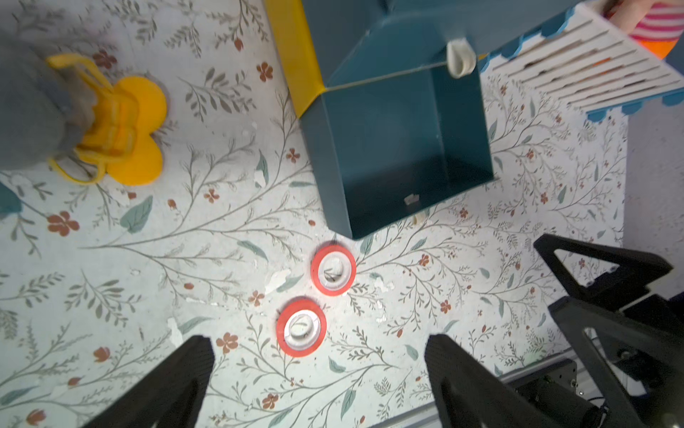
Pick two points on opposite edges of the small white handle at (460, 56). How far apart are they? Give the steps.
Real span ≈ 1.9 cm
Opposite edges: (446, 62), (474, 52)
Span in the image = sqrt((474 - 446)^2 + (62 - 52)^2) = 30 px
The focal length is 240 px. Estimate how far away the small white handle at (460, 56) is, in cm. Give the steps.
Distance from the camera = focal length * real span / span in the image = 240 * 1.9 / 30 = 15.2 cm
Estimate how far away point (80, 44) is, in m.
0.185
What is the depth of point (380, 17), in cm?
10.5
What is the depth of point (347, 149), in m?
0.264
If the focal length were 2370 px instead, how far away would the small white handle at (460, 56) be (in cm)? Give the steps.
Distance from the camera = focal length * real span / span in the image = 2370 * 1.9 / 30 = 150.1 cm
